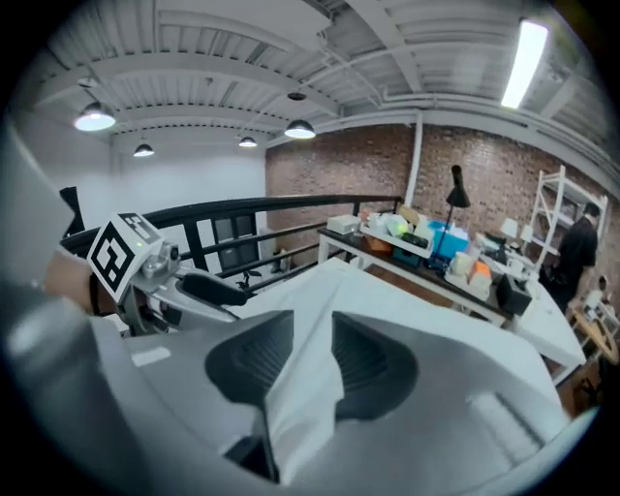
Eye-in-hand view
Tell me: the surface at (334, 193) or the surface at (242, 195), which is nearer the camera?
A. the surface at (242, 195)
B. the surface at (334, 193)
-> B
Could you estimate how far the brick wall at (339, 174) is from the camera?
A. 3.31 m
B. 6.51 m
-> A
Are the camera and the surface at (296, 128) separated by more than 0.9 m?
A. No
B. Yes
-> B
Which is the closer of the two, the surface at (315, 193) or the surface at (418, 197)?
A. the surface at (418, 197)
B. the surface at (315, 193)
-> A
What's the length of the vector from the brick wall at (339, 174) to the surface at (296, 128)?
A. 0.73 m
B. 1.59 m
-> B
In this picture, how far from the camera is the surface at (291, 263)?
A. 0.76 m
B. 1.48 m
C. 5.55 m
D. 2.86 m
-> C
what is distance of the surface at (264, 149) to the camera
A. 9.50 m
B. 16.71 m
C. 5.40 m
-> C
